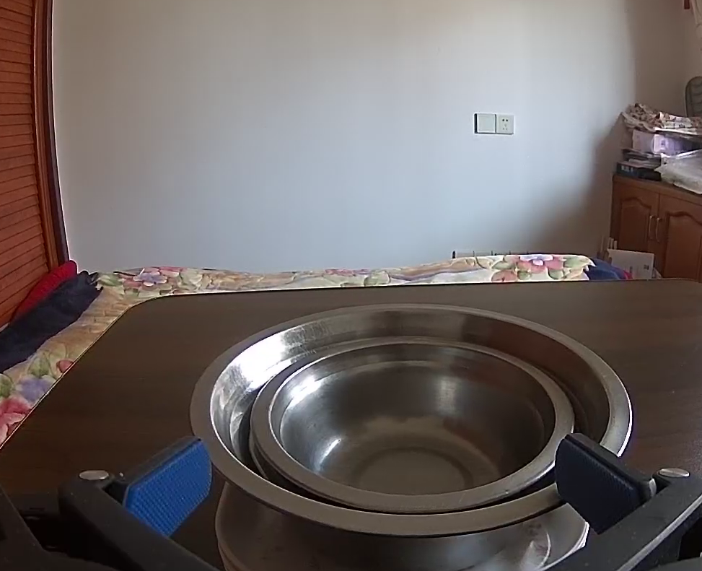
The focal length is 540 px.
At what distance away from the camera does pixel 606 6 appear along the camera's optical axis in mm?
1998

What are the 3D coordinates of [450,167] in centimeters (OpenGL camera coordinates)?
(41.1, 49.5, -219.6)

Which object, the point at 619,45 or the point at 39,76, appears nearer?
the point at 39,76

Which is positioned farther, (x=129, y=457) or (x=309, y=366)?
(x=129, y=457)

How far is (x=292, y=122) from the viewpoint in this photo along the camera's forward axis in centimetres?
212.1

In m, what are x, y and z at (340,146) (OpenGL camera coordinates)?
(-0.046, 0.569, -2.157)

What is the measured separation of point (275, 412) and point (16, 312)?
1091 millimetres

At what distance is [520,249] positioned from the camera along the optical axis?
230.1cm

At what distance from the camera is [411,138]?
2.16 m

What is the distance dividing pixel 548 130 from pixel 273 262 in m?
1.32

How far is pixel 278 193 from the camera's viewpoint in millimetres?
2198

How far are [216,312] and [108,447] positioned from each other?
0.23 metres

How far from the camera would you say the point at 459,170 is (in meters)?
2.20

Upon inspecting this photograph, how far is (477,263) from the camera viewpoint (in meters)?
1.54

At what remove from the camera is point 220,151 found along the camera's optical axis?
2139 millimetres

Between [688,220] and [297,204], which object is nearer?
[688,220]

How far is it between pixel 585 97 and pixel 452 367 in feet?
7.51

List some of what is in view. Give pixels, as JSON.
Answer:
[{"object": "plate", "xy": [534, 546]}]
